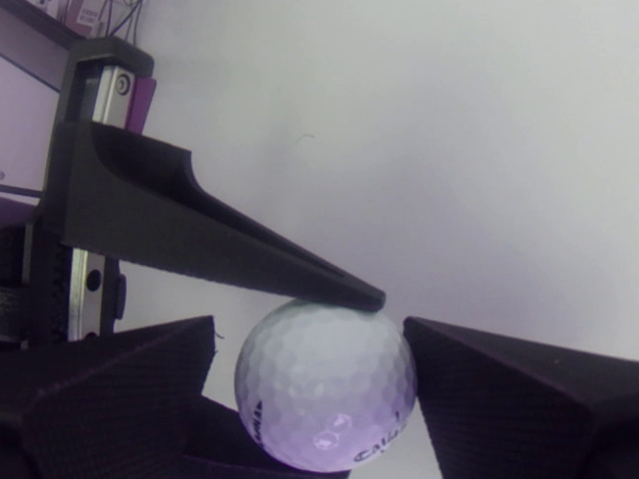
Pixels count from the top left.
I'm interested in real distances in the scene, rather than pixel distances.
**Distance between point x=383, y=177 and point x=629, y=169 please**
14.3 cm

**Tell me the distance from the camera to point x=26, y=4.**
64.3 cm

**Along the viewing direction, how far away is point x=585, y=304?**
16.7 cm

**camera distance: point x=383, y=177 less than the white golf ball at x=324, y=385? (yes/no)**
No

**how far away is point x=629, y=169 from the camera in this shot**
15.5 cm

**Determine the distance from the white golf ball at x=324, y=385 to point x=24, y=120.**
271.0 cm

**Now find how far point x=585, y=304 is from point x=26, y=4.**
95.8 cm

